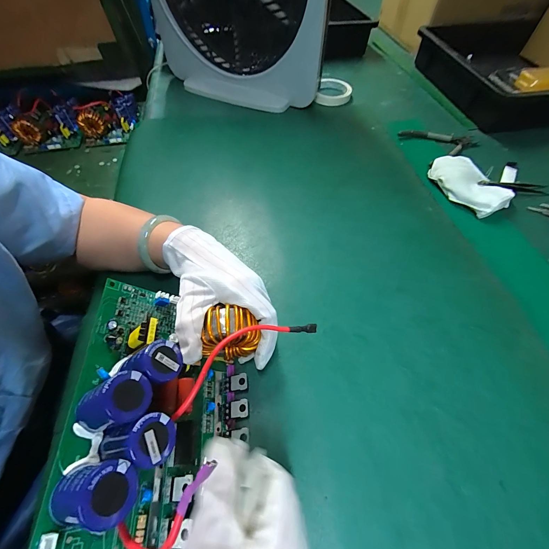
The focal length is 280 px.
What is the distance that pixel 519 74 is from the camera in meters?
0.655

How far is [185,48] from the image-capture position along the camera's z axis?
579 millimetres

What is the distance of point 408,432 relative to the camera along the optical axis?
0.270 m

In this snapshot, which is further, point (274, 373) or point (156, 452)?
point (274, 373)

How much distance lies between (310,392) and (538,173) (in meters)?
0.585

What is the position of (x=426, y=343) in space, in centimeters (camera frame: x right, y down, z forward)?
(17.3, 7.9, 31.6)

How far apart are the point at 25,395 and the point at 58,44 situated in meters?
0.863

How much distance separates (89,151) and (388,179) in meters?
0.722

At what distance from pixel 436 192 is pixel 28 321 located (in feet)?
1.916

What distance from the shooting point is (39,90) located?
74.0cm

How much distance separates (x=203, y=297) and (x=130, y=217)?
156 mm

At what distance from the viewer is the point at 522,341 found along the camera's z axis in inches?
12.59

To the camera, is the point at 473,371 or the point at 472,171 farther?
the point at 472,171

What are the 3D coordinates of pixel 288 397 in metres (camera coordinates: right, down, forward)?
(0.014, 0.126, 0.283)

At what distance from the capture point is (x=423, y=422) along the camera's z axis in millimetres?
275

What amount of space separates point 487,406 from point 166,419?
30.5cm

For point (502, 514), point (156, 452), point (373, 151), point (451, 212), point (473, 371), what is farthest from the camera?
point (373, 151)

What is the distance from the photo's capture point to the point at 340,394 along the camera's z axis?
0.289 metres

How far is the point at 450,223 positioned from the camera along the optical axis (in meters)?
0.427

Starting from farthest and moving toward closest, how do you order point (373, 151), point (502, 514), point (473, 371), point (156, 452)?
point (373, 151)
point (473, 371)
point (502, 514)
point (156, 452)

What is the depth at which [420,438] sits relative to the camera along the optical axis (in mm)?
267

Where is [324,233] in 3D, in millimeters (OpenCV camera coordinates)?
(73, -61, 412)

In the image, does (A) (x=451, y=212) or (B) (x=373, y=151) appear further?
(B) (x=373, y=151)
